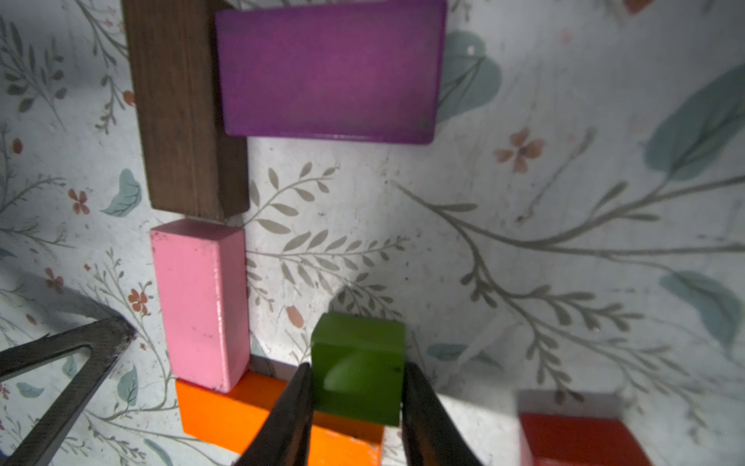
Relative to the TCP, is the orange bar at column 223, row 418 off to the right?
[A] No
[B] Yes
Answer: [A] No
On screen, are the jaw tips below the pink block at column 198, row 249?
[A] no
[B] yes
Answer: [B] yes
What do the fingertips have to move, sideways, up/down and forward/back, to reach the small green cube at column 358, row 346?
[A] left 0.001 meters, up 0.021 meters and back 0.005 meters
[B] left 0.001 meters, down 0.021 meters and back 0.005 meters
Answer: [A] left 0.001 meters, up 0.021 meters and back 0.005 meters
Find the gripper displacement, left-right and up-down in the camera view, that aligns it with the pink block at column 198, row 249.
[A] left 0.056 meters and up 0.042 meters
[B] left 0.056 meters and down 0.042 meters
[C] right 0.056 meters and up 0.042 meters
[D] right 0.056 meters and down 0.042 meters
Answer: [A] left 0.056 meters and up 0.042 meters
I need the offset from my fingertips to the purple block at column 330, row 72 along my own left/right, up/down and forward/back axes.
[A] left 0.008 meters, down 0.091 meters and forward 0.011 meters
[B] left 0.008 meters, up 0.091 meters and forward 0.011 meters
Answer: [B] left 0.008 meters, up 0.091 meters and forward 0.011 meters
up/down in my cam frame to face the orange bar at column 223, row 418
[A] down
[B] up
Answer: [A] down
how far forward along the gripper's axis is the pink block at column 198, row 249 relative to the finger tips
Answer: 0.014 meters
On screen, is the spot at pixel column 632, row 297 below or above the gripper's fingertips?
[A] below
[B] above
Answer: [B] above
